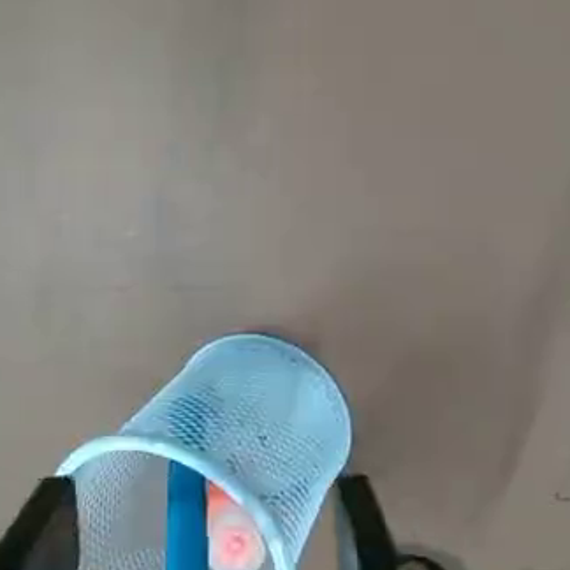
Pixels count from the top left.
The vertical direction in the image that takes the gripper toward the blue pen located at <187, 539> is down.
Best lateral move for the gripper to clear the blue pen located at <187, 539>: right.
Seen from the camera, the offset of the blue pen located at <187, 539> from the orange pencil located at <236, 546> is 16 mm to the left, 6 mm up and 10 mm back.
